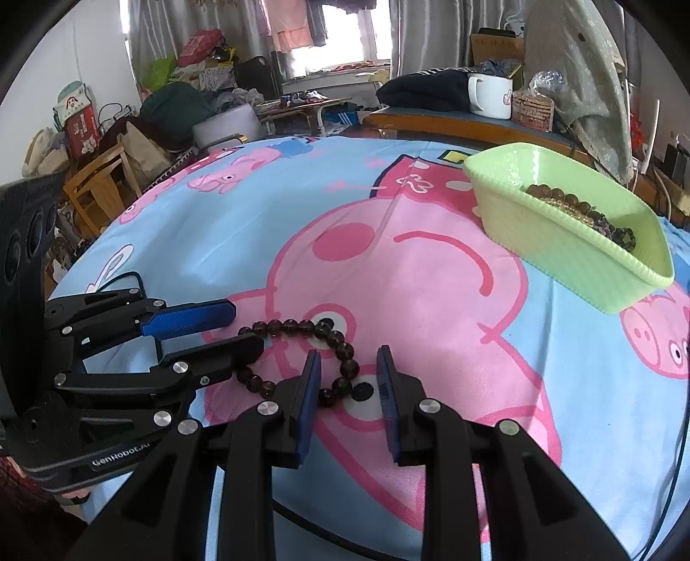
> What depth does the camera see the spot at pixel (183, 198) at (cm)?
33.6
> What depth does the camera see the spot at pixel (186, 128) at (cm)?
114.1
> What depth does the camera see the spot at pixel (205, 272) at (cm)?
19.4
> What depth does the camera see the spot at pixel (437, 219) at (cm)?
19.7
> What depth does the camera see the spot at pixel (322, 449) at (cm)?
9.8
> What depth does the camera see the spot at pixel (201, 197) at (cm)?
31.5
